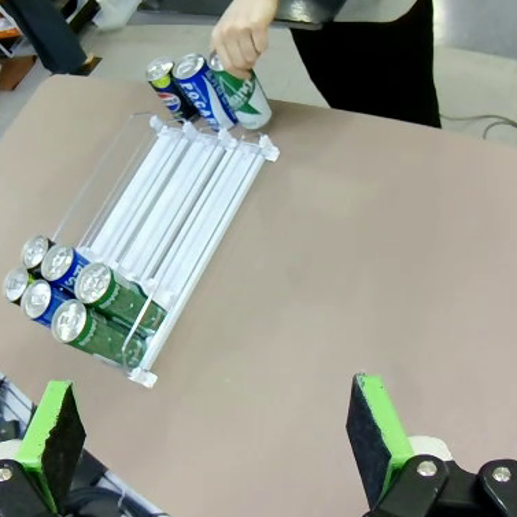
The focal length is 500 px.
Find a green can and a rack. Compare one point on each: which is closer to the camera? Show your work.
Green can: at (80, 328), depth ≈ 54.2 cm
Rack: at (157, 206), depth ≈ 76.7 cm
Depths: 54.2 < 76.7
Closer to the camera: green can
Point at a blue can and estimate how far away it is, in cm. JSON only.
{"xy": [199, 85], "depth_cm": 70.5}
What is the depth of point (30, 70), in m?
3.085
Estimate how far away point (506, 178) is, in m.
0.556
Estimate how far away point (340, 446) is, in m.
0.501
